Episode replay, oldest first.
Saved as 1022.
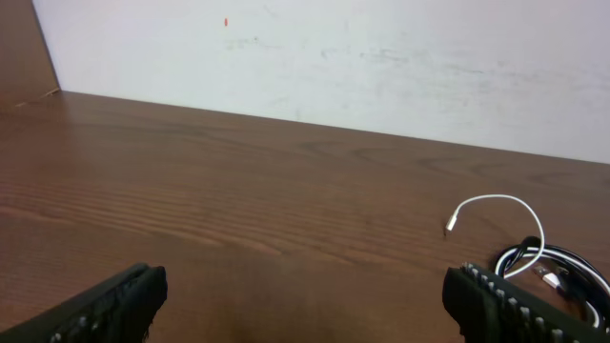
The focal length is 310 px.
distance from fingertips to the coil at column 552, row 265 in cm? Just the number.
36.2

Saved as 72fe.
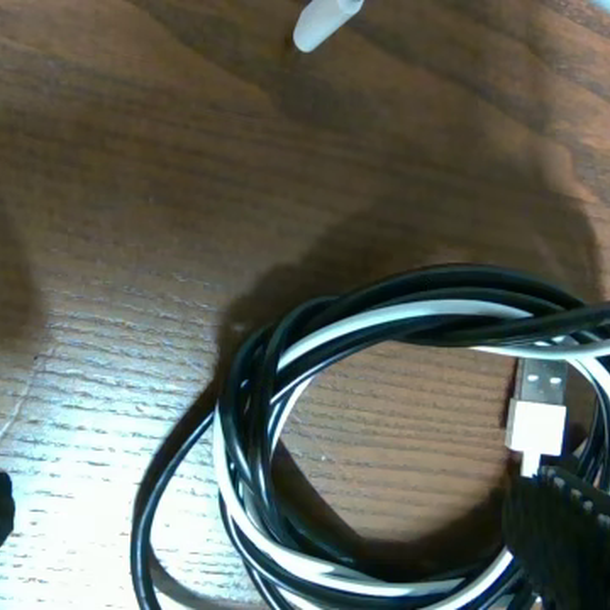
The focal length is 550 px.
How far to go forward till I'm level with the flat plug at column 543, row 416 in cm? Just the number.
4.8

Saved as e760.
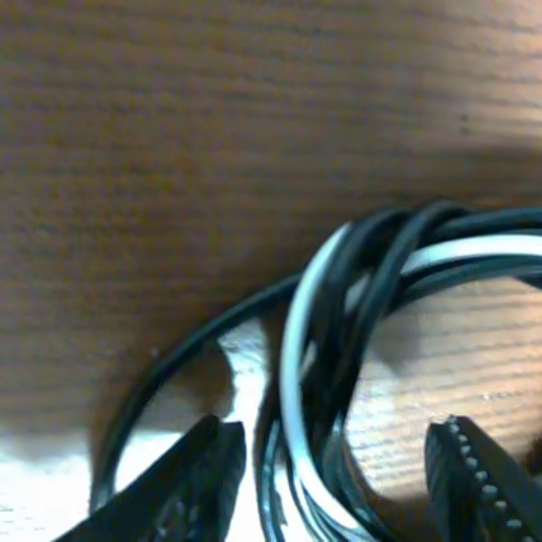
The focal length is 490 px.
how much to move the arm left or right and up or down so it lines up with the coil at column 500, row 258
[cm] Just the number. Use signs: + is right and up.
3.3, 3.3

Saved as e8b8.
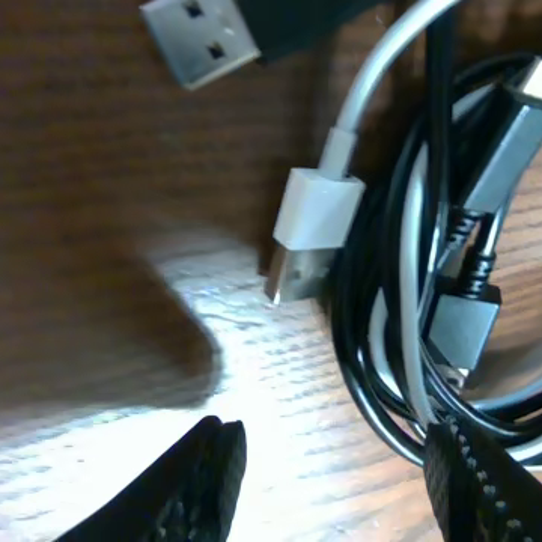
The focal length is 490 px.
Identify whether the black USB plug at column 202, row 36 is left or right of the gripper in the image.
left

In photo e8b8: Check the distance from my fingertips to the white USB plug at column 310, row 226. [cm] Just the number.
4.3

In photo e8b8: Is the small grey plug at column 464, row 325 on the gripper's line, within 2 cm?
No.

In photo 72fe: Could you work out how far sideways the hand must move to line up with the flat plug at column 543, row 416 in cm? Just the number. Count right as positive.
7.6

